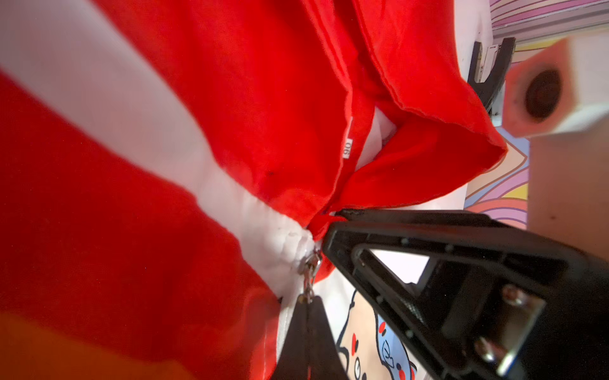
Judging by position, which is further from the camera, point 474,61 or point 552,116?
point 474,61

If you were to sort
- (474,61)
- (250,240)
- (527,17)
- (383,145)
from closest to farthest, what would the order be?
(250,240) → (383,145) → (474,61) → (527,17)

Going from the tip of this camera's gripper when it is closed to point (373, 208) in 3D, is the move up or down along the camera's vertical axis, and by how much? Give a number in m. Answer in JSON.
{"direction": "up", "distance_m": 0.039}

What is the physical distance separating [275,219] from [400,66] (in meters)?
0.09

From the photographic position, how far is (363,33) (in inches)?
3.15

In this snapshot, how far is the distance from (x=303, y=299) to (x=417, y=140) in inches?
4.39

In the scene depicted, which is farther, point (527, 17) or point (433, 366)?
point (527, 17)

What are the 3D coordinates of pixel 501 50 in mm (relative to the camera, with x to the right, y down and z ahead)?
(290, -189, 313)

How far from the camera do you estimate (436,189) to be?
0.418 ft

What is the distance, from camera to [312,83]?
0.217 ft

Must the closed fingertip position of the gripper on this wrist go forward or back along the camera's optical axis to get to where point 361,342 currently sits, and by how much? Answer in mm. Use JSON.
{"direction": "forward", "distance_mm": 71}

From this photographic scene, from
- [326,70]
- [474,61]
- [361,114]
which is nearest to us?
[326,70]

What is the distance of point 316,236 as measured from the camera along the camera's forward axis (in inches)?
3.99

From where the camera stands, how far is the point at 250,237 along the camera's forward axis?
0.269 feet

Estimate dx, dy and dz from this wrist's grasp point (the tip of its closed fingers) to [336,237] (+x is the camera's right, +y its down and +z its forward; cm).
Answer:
(1.5, -2.8, 0.4)

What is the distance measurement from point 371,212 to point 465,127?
71 mm

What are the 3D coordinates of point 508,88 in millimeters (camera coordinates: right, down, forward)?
(85, -38, 88)

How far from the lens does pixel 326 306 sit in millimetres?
128

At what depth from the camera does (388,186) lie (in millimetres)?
129

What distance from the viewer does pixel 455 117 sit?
0.12 metres

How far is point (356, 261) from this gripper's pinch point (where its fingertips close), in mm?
31

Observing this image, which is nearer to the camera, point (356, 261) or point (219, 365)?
point (219, 365)

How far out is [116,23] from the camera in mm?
43

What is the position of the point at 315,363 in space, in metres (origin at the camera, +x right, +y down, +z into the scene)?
(0.003, 0.047, 0.061)

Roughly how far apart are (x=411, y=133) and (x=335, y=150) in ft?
0.26

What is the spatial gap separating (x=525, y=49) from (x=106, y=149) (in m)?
0.75

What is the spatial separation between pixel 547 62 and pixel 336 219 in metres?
0.10
